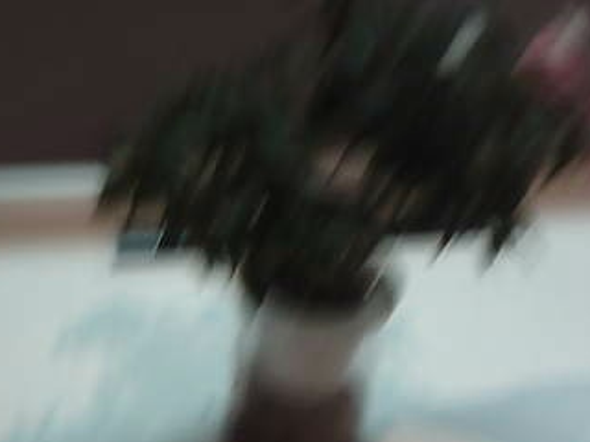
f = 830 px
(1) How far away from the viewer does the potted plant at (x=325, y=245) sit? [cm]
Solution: Its depth is about 42.9 cm.
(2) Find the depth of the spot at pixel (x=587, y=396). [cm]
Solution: Around 70.5 cm.
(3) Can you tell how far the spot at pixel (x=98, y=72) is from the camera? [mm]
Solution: It's roughly 808 mm from the lens.
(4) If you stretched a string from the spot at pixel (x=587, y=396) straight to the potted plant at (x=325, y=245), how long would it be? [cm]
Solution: About 37.6 cm, straight-line.
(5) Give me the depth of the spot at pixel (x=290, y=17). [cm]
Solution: I'd say 82.6 cm.
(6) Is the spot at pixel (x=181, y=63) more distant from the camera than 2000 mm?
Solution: No.
